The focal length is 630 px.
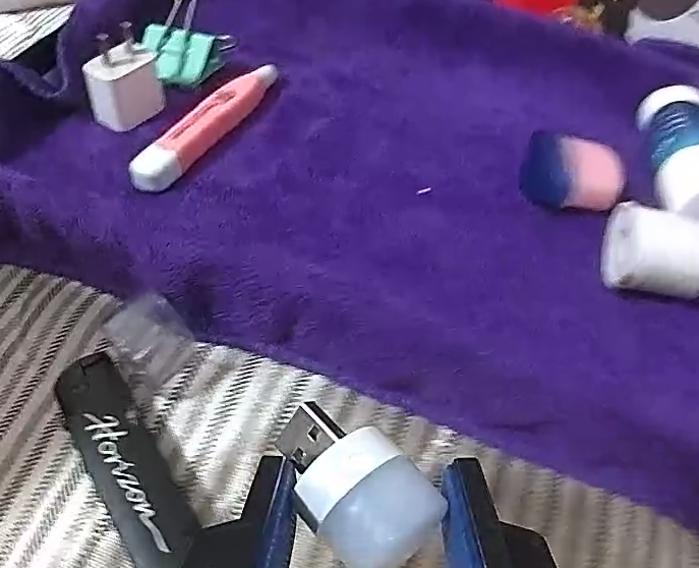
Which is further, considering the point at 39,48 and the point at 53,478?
the point at 39,48

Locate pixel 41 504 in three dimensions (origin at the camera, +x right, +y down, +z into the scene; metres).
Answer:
(-0.088, 0.061, 0.153)

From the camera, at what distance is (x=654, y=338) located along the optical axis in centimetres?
19.1

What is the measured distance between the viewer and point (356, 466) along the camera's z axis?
4.10 inches

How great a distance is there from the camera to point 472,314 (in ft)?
0.64

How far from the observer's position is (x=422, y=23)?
0.30 meters

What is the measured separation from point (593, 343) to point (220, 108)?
17.0 centimetres

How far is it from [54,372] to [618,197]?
22.0cm

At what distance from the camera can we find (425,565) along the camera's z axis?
14.7 cm

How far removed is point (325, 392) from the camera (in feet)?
0.59

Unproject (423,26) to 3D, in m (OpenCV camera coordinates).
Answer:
(0.037, -0.131, 0.297)

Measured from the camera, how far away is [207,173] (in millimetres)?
238

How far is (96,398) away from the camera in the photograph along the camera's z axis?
16.1cm

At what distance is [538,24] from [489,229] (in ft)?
0.42

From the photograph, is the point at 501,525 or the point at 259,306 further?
the point at 259,306

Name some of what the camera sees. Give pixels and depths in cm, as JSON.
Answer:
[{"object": "small white USB light", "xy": [367, 505], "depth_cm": 10.0}]

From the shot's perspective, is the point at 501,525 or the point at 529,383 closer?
the point at 501,525

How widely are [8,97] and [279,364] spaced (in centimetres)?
17.8
